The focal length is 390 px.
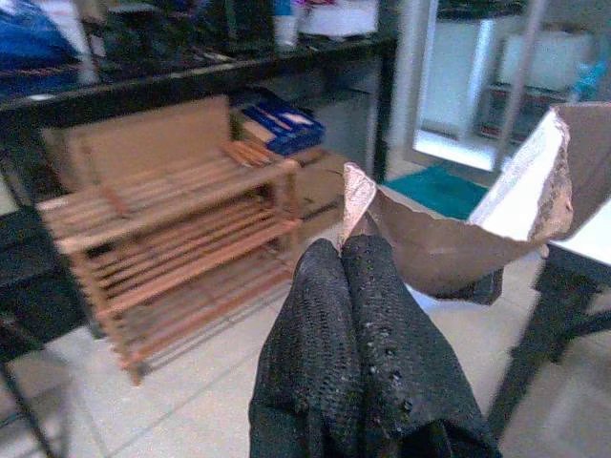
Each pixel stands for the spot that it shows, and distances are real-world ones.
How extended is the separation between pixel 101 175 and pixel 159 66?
31.8 cm

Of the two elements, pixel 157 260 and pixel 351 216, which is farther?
pixel 157 260

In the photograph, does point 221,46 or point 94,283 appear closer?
point 94,283

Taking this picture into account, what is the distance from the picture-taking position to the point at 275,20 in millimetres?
1141

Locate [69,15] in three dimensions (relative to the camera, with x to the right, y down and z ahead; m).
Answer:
(-0.730, -0.653, 1.176)

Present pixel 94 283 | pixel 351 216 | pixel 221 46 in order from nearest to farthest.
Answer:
pixel 351 216, pixel 94 283, pixel 221 46

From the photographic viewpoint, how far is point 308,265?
0.268ft

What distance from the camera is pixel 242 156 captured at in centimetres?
102.1

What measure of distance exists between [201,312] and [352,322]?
1.106 meters

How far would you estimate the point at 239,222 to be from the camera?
1.114m

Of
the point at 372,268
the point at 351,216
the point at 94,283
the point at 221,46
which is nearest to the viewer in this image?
the point at 372,268

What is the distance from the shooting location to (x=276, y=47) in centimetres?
120.0

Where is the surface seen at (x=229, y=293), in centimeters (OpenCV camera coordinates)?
(-23.6, 19.3, 116.2)

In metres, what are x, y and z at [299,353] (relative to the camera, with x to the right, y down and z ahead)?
(-0.001, 0.020, 0.062)

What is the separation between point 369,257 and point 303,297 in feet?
0.064

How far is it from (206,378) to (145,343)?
19.4 cm

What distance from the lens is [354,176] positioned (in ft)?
0.391

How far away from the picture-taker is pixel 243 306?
3.775 feet

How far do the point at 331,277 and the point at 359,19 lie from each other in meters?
1.384

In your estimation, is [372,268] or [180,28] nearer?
[372,268]

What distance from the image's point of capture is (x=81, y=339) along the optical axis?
3.520 feet

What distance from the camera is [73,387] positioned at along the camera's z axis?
0.953 metres

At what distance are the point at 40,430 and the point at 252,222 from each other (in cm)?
67.3
